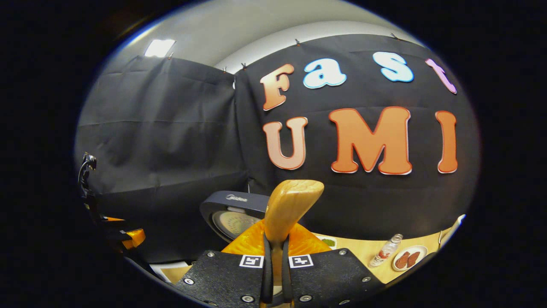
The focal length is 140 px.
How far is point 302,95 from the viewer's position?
2.106ft

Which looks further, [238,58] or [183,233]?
[238,58]

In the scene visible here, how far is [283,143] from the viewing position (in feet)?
2.44

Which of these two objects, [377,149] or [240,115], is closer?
[377,149]

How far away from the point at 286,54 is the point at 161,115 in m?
0.91

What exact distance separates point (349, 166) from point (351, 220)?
31.1 cm

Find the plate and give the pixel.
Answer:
(406, 259)

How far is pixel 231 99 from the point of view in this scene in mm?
1025

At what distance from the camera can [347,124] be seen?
0.52 m

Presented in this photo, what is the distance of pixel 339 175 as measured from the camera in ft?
1.87

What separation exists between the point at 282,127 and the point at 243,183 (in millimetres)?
627

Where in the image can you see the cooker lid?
[233,214]

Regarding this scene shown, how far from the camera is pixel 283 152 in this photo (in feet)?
2.45

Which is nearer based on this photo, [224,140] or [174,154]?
[174,154]

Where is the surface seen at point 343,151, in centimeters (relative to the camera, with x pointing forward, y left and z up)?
(54.6, -30.0, 2.5)

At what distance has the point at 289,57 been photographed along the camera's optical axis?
25.59 inches

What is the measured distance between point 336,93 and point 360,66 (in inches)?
9.20

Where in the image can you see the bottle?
(384, 255)

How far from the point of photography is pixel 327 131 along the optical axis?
58.5 cm

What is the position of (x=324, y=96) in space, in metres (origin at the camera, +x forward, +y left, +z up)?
(0.567, -0.240, 0.330)
